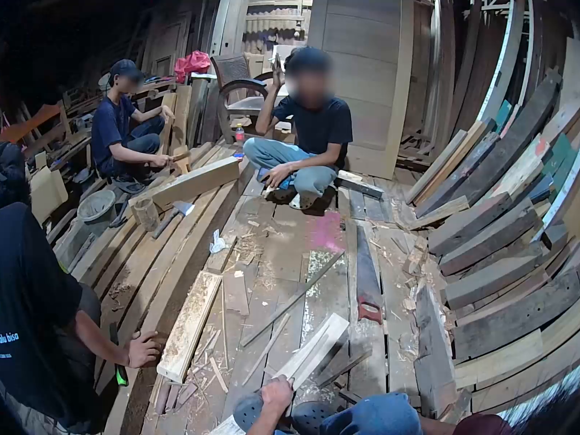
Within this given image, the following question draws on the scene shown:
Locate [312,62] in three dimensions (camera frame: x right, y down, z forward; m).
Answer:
(0.103, -0.726, 0.855)

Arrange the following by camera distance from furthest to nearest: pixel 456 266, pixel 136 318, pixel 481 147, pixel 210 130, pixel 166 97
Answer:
pixel 210 130, pixel 166 97, pixel 481 147, pixel 456 266, pixel 136 318

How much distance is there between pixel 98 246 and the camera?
0.870 m

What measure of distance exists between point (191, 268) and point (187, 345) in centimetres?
32.3

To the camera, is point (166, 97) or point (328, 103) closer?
point (328, 103)

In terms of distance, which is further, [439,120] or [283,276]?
[439,120]

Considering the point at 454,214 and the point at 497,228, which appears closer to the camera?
the point at 497,228

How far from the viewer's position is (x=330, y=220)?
121.1 cm

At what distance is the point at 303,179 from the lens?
94.5 centimetres

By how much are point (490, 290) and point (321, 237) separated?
936 mm

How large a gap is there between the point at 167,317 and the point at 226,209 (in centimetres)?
63.7

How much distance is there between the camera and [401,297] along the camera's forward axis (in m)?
0.836

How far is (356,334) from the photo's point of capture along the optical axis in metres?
0.724

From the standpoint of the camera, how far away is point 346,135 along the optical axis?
3.439ft

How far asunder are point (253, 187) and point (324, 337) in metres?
1.030

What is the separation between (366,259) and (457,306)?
0.523m

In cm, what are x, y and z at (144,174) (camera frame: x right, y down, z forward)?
(-124.6, -36.5, 158.2)

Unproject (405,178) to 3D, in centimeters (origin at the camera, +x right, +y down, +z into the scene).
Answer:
(94.0, -31.7, 163.2)

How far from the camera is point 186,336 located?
2.140ft

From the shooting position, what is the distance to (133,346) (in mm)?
484

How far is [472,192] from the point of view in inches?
36.24

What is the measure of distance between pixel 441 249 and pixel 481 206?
323 millimetres

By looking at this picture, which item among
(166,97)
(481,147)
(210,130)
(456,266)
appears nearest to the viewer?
(456,266)
